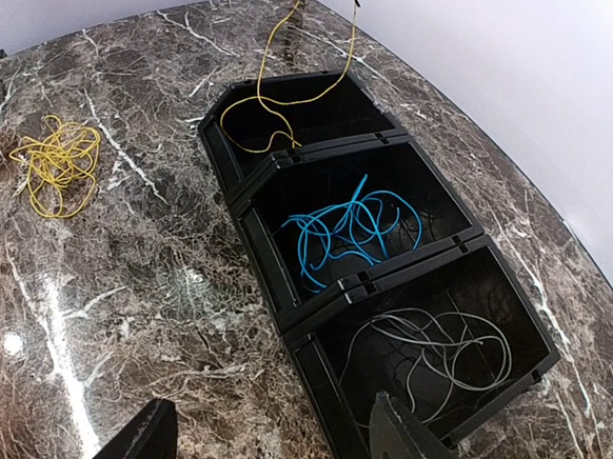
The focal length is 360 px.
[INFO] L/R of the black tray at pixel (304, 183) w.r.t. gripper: Right
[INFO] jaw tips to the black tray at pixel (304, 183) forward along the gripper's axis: 0.235 m
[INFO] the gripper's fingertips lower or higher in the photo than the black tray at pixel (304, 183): Lower
